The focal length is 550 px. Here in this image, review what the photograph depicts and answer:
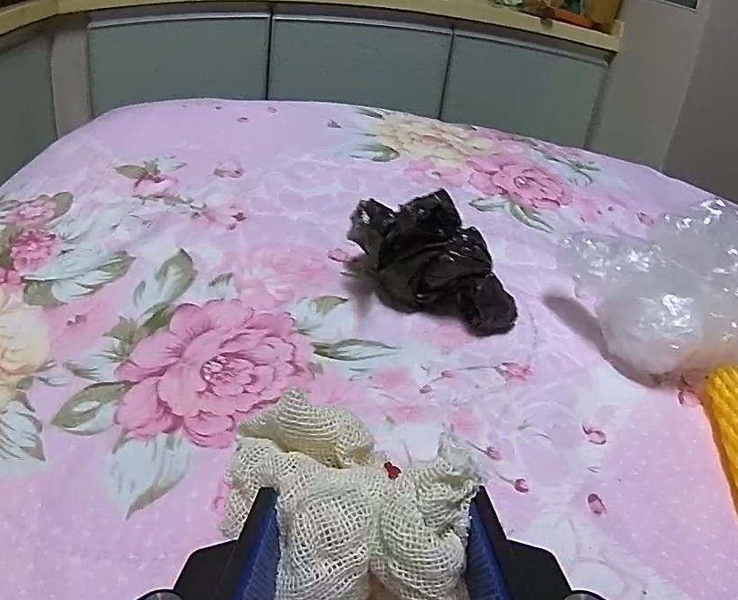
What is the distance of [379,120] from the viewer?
1.418 feet

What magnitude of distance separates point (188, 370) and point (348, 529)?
112mm

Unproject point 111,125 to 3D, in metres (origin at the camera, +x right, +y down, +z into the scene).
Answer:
(-0.193, -0.138, 0.374)

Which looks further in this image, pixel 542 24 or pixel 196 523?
pixel 542 24

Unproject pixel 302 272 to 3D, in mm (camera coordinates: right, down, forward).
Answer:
(-30, -13, 255)

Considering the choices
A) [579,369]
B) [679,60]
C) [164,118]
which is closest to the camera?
[579,369]

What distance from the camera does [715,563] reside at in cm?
14.8

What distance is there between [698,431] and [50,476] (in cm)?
25.0

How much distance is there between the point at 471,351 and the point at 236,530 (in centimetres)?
13.8

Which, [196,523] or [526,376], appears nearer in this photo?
[196,523]

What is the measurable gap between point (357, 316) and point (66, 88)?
102.4 centimetres

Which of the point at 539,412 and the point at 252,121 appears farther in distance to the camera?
the point at 252,121

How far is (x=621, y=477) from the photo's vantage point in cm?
17.8

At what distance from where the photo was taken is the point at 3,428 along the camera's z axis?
0.523 feet

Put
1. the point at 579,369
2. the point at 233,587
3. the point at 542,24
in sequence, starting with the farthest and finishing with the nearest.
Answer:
the point at 542,24 → the point at 579,369 → the point at 233,587

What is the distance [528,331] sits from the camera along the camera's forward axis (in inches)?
9.50

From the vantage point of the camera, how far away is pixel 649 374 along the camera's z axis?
22.7 cm

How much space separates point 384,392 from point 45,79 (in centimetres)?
103.9

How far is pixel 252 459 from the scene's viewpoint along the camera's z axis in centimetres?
11.9

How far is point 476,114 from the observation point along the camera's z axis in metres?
1.134

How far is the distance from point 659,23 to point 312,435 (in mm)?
1174

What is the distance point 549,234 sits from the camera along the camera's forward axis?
0.324 metres

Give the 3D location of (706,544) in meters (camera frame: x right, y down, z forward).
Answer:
(0.121, 0.083, 0.155)
